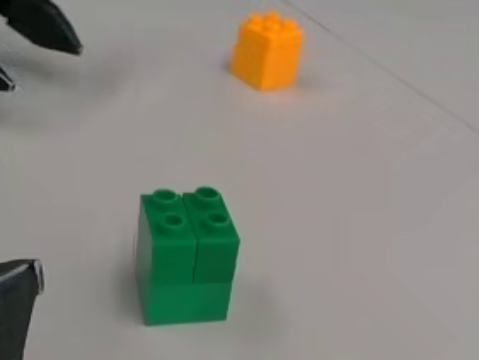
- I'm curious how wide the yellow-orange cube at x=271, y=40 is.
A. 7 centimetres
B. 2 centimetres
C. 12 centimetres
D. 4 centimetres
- D
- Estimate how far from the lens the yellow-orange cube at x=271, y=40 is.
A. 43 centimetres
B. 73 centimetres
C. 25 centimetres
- A
